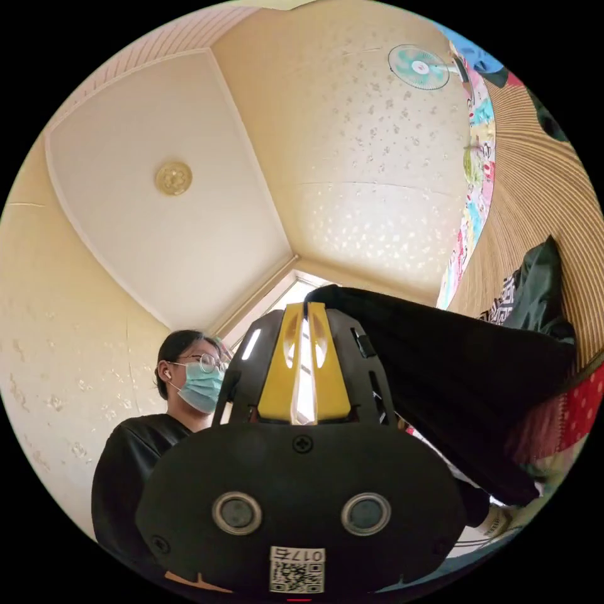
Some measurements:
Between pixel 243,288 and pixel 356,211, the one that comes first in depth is pixel 356,211.
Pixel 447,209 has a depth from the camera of 4.2 feet.
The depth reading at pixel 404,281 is 7.8 feet.
